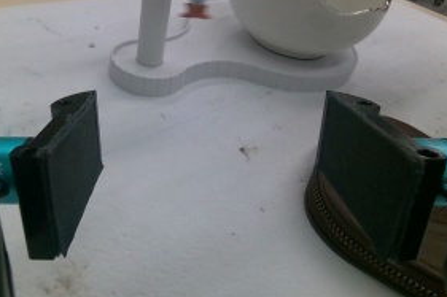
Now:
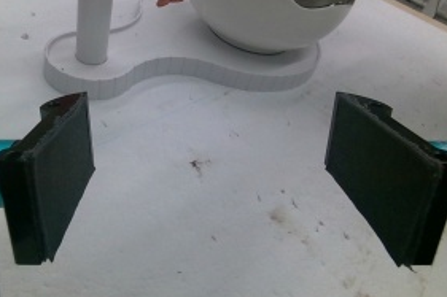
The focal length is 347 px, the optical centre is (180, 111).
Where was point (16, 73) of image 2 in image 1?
[87, 75]
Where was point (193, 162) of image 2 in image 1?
[241, 149]
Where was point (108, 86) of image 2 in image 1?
[165, 84]
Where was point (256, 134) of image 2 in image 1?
[298, 127]
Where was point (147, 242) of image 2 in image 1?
[204, 209]
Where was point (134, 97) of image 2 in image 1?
[186, 95]
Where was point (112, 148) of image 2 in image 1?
[170, 135]
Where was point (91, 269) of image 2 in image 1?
[159, 226]
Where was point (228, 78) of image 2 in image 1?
[270, 80]
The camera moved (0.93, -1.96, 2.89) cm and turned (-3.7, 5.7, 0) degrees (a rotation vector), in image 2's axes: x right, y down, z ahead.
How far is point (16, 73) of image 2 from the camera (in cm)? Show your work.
Same point in image 1: (87, 75)
Lens distortion: small
Without the rotation = (87, 75) rotated by (3.7, -5.7, 0) degrees = (48, 51)
Disparity in x = 48 - 16 = 32 px
Pixels from centre = 48 - 180 = -132 px
Depth = (focal length * move right - pixels from centre * move ahead) / disparity = (347 * 0.93 - (-132) * 2.89) / 32 = (322.71 - (-381.48)) / 32 = 704.19 / 32 = 22.0 cm
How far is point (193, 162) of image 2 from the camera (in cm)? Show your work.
Same point in image 1: (241, 149)
Lens distortion: small
Without the rotation = (241, 149) rotated by (3.7, -5.7, 0) degrees = (206, 126)
Disparity in y = 126 - 162 = -36 px
Pixels from centre = 126 - 111 = 15 px
Depth = (focal length * move down - pixels from centre * move ahead) / disparity = (347 * (-1.96) - 15 * 2.89) / (-36) = (-680.12 - 43.35) / (-36) = -723.47 / (-36) = 20.1 cm
